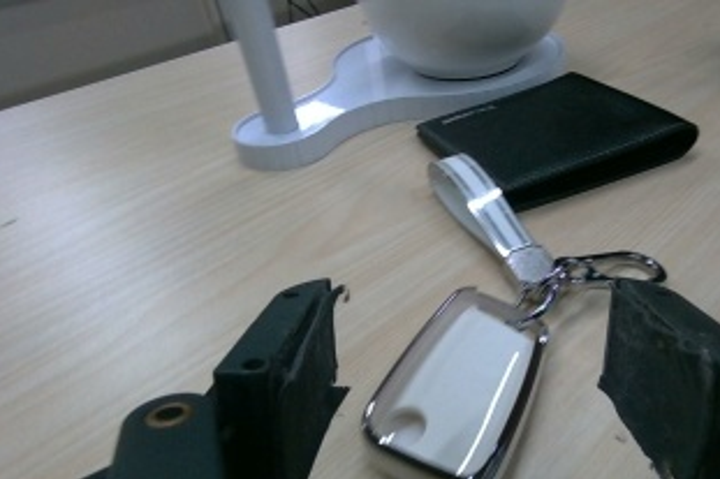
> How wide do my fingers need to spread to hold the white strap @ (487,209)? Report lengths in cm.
1.9cm
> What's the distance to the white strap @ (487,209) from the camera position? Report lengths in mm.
209mm
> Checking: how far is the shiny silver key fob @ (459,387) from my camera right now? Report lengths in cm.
14.6cm
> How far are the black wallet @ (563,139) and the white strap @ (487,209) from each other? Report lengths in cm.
7.1cm
